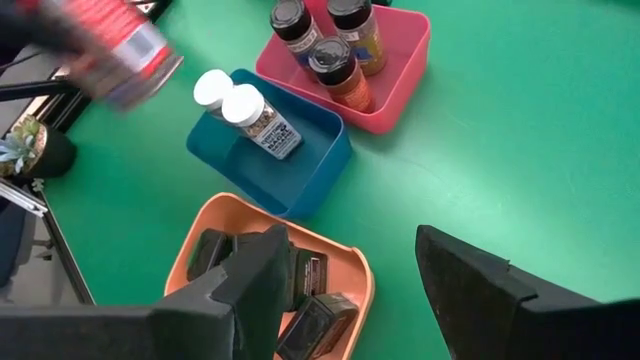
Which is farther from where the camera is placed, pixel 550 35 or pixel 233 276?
pixel 550 35

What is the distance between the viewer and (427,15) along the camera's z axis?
1.353 ft

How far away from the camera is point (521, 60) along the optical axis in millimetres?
354

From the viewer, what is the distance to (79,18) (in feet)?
0.684

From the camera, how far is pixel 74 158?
1.967ft

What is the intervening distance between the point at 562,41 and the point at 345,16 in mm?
235

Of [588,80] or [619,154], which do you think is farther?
[588,80]

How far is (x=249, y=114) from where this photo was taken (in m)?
0.332

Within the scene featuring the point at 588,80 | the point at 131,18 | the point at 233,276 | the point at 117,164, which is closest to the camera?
the point at 233,276

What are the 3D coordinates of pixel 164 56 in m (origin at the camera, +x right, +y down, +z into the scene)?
(-0.119, -0.094, 0.242)

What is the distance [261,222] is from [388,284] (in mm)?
167

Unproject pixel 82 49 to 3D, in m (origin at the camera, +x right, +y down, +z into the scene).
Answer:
(-0.165, -0.091, 0.219)

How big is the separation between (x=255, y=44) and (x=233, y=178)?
22.3 cm

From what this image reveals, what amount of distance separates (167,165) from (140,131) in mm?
105

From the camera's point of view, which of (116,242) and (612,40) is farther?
(116,242)

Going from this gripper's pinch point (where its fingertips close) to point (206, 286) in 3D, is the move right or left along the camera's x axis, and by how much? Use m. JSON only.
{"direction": "left", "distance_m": 0.034}

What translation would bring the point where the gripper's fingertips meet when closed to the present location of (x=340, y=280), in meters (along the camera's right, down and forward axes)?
(0.008, 0.089, 0.245)

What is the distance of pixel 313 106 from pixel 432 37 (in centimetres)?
17.8

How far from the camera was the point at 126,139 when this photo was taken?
1.846ft

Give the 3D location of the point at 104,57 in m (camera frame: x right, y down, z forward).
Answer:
(-0.152, -0.086, 0.223)

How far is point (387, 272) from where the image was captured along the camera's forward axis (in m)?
0.344

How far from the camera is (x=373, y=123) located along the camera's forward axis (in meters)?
0.355

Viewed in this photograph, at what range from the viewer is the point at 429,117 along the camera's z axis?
375 millimetres

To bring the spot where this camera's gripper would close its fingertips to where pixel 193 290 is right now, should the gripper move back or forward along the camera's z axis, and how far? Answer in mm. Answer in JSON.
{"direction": "back", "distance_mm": 46}

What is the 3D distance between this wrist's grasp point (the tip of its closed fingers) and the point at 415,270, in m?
0.251

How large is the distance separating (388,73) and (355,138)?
9.5 centimetres

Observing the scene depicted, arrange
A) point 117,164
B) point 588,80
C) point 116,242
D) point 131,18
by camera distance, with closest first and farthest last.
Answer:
point 131,18, point 588,80, point 116,242, point 117,164
